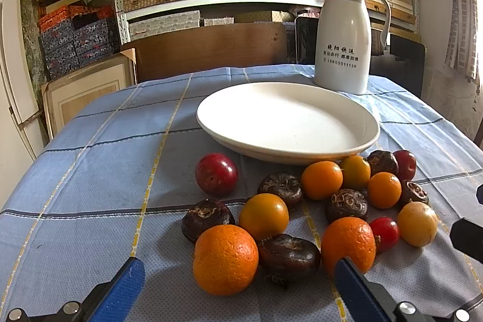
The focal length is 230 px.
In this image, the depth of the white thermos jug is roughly 0.413 m.
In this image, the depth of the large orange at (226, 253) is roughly 0.131 m.
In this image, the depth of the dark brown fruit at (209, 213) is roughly 0.187 m.
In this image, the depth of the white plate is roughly 0.329 m.
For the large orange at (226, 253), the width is 0.039 m.
